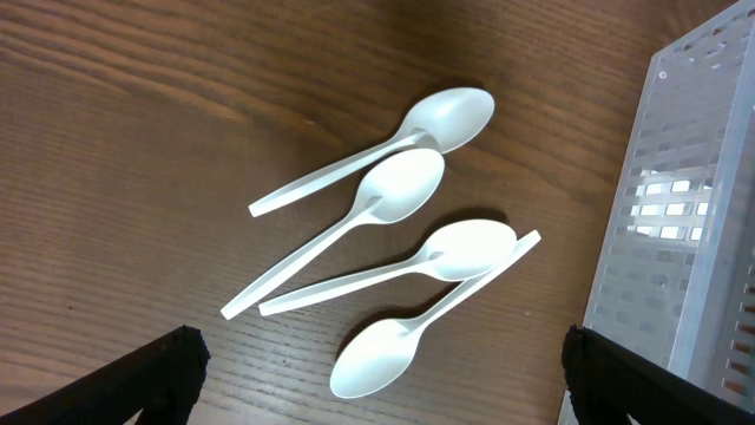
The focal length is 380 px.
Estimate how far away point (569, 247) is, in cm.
26.7
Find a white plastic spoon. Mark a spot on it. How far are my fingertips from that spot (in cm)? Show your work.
Where the fingertips would meet: pixel (375, 348), depth ≈ 9.5 cm
White plastic spoon: pixel (399, 183), depth ≈ 24.2 cm
Ahead = object depth - fingertip depth = 24.2 - 9.5 = 14.7 cm
Right of the fingertips ≈ 1.3 cm
Down from the fingertips ≈ -5.2 cm
Total distance = sqrt(ahead^2 + right^2 + down^2) = sqrt(14.7^2 + 1.3^2 + (-5.2)^2) = 15.6 cm
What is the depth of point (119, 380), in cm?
6.6
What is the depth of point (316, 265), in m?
0.25
